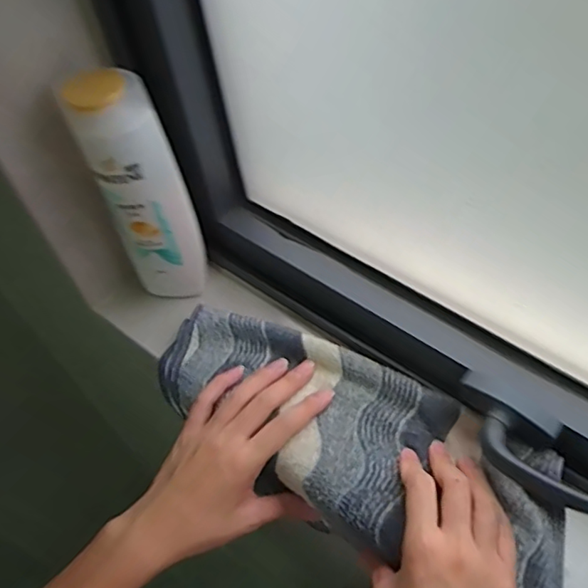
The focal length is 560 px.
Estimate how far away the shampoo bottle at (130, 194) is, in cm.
45.7
